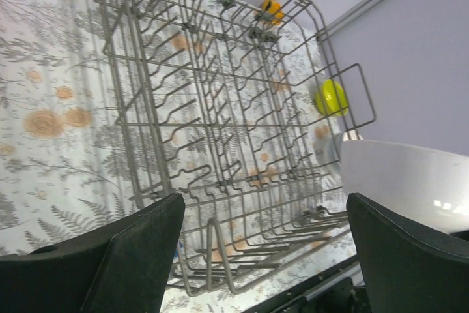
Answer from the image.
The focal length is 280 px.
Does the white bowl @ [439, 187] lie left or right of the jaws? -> right
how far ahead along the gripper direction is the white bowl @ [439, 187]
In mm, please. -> 10
